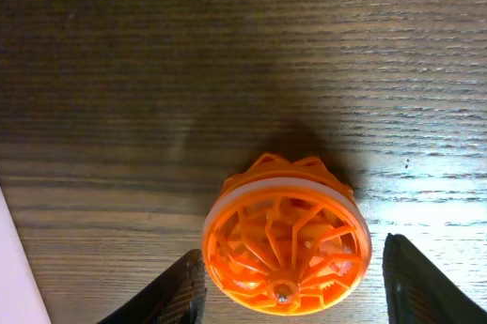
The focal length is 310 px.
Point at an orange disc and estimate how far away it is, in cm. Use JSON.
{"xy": [287, 244], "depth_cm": 8.4}
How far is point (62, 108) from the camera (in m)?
0.101
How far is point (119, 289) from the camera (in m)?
0.133
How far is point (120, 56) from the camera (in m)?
0.093
